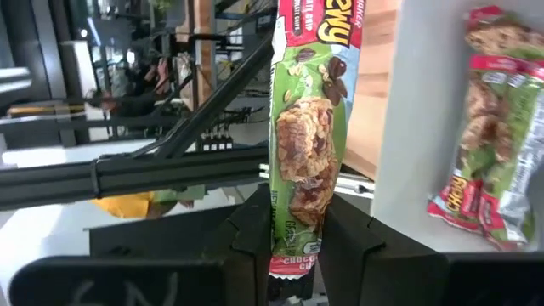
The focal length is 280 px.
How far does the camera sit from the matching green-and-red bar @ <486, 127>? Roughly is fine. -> approx. 18 cm
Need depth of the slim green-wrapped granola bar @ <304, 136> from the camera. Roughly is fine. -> approx. 9 cm
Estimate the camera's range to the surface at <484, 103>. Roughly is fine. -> approx. 18 cm
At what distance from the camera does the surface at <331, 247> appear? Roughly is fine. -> approx. 8 cm
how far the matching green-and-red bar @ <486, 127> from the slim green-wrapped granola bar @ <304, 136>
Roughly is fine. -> approx. 16 cm
